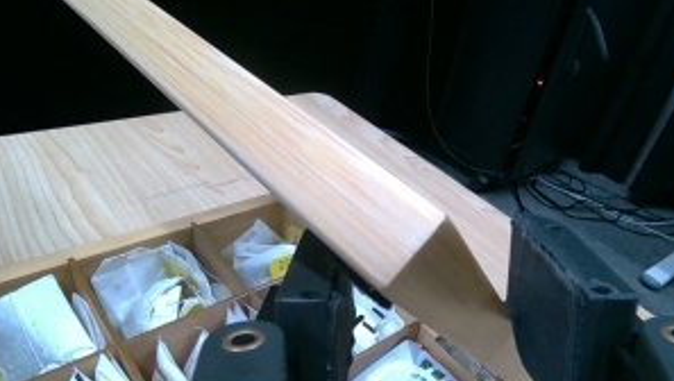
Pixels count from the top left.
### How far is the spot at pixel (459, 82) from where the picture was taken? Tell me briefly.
1.69 m from the camera.

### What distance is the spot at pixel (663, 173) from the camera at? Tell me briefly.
1.89 m.

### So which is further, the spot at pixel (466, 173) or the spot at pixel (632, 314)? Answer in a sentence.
The spot at pixel (466, 173) is further.

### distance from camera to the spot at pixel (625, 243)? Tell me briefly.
Maybe 1.74 m.

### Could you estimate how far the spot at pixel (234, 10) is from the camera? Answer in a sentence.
It's 1.21 m away.

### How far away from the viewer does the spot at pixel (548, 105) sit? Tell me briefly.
1.69 m from the camera.

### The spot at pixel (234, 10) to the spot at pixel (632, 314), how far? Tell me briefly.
Just about 1.26 m.

